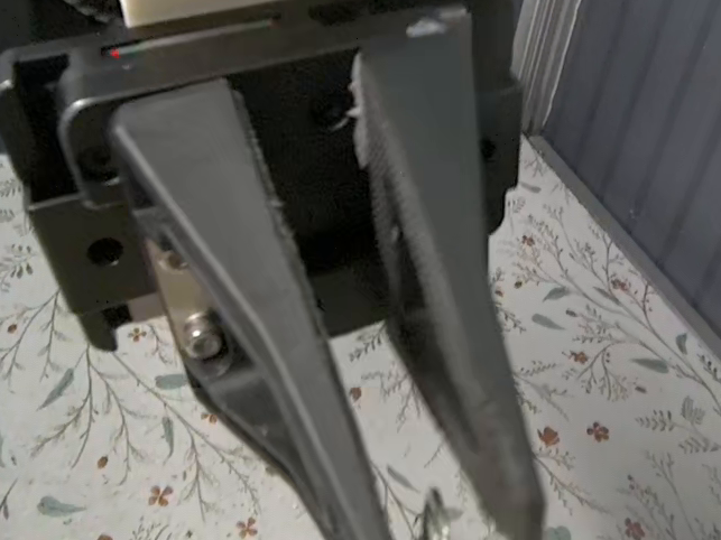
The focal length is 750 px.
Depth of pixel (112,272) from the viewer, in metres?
Somewhere near 0.165m.

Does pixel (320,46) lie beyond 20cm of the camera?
No

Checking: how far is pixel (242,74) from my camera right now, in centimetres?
About 13.5cm from the camera.

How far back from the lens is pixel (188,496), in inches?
It's 18.7in away.

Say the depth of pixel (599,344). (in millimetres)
611mm, roughly.

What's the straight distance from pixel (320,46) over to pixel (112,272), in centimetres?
Estimated: 6.4cm.

